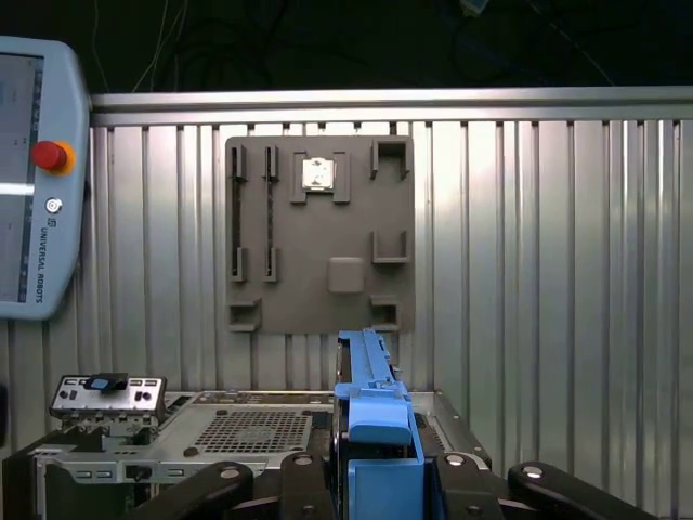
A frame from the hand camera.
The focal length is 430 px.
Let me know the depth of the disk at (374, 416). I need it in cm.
12.1 centimeters.
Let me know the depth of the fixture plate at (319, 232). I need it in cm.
47.2 centimeters.
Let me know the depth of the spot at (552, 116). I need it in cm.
47.8 centimeters.
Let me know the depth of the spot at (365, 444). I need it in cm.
12.2 centimeters.
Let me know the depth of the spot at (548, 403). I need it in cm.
48.4 centimeters.
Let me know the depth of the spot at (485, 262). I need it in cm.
48.3 centimeters.
